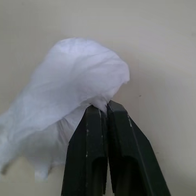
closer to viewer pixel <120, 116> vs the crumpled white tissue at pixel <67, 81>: Pixel <120, 116>.
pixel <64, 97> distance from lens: 0.091 metres.
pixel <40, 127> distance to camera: 0.087 metres.
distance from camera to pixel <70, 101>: 0.090 metres.
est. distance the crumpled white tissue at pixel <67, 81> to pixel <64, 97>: 0.010 metres.
